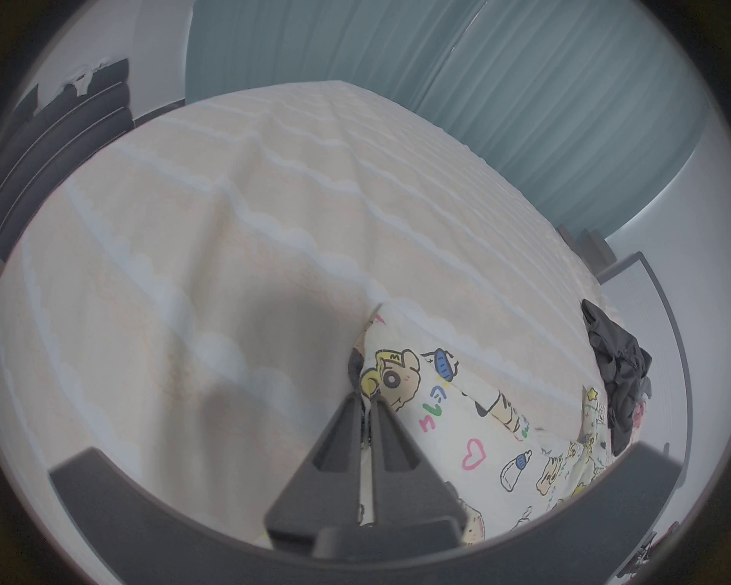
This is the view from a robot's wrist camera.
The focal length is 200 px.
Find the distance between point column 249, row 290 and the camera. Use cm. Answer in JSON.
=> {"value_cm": 9.2}
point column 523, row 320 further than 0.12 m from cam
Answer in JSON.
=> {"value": true}
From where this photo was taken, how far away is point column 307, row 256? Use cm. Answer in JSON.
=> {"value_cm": 11.4}
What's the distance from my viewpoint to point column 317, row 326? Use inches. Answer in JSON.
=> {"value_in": 3.8}
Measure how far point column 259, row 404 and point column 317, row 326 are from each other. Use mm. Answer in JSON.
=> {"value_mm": 45}
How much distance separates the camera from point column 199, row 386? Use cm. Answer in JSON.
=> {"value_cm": 6.4}
